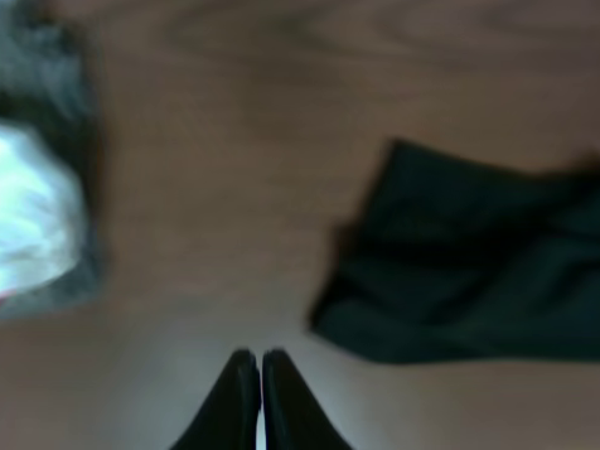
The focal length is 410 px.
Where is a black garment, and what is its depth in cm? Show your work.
Location: (501, 265)
Opposite edges: (487, 167), (487, 357)
Size in pixels = 357 − 167 = 190 px
Physical size ≈ 17.8 cm
Distance from the camera = focal length × physical size / size in pixels = 410 × 17.8 / 190 = 38.4 cm
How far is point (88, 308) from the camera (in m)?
0.37
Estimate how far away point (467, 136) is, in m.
0.39
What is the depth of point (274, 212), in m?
0.38
